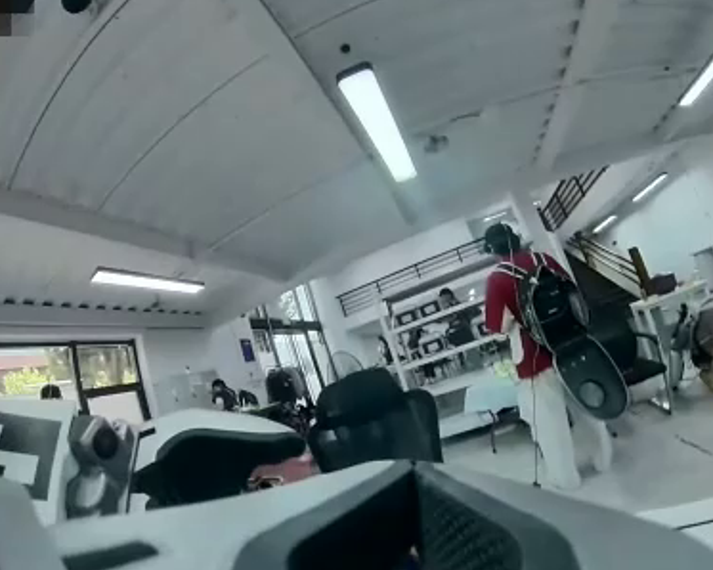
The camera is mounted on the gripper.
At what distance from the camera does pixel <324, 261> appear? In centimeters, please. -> 409.7 centimeters
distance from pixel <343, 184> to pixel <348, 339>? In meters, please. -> 2.525 meters
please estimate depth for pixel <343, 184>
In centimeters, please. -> 281.4 centimeters
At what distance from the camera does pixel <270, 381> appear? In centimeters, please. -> 478.0 centimeters
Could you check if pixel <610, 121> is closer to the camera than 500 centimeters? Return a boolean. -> true
